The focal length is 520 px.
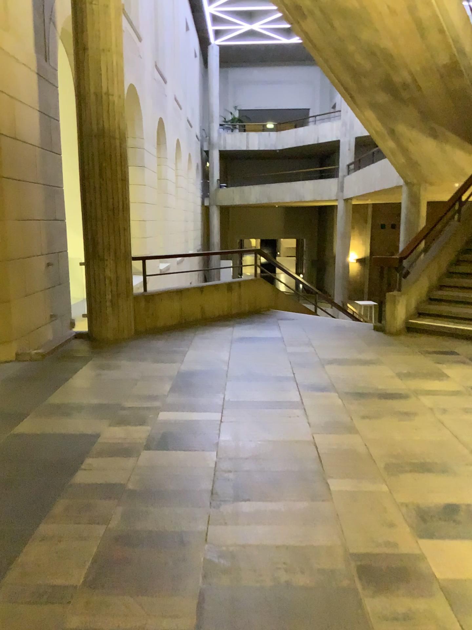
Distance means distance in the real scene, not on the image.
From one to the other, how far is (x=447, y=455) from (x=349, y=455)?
0.57 m

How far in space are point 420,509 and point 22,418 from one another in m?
2.61

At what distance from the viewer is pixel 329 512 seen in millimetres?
2461

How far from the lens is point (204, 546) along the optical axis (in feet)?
7.25

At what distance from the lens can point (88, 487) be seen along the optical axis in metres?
2.68

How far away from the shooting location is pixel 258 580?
2.00 meters

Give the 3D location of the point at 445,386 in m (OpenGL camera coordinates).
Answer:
(1.72, -0.64, -4.29)

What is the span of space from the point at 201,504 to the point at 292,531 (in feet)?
1.55

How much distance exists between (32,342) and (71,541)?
3.08m

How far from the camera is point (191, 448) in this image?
3.15 meters

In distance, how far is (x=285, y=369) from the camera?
477 cm

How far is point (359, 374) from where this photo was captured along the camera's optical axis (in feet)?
15.1

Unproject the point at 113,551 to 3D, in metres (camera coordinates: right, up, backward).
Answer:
(-0.51, -1.01, -2.17)

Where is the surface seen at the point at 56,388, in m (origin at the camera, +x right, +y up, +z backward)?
(-1.45, -0.65, -4.24)

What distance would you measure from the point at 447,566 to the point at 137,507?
138 cm

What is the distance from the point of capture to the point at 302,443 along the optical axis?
3.22 metres

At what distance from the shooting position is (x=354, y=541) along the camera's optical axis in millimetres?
2232

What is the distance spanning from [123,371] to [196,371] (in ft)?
2.19
